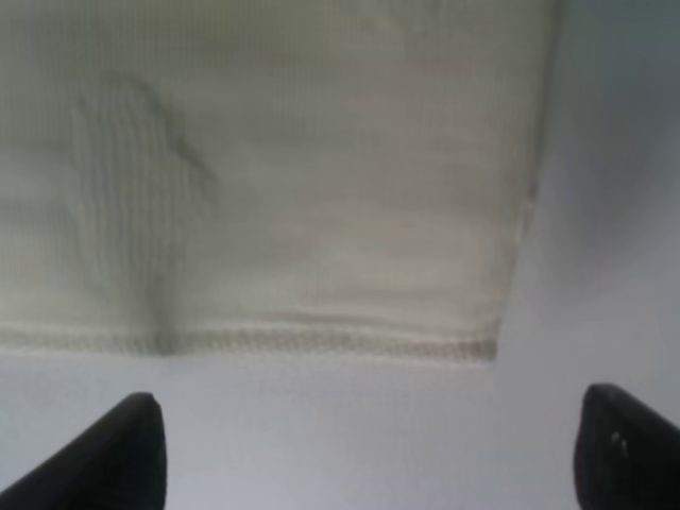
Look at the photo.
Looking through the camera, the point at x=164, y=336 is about 14.7 cm away.
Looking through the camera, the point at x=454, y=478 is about 16.1 cm away.
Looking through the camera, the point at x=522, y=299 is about 14.4 cm away.
